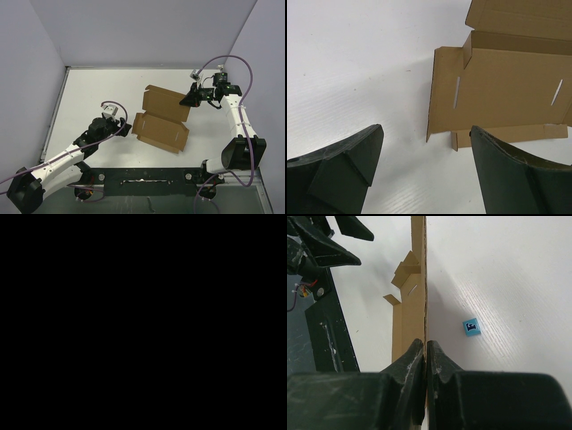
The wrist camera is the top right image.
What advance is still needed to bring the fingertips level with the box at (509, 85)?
Approximately 11.9 cm.

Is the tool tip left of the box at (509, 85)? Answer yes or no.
yes

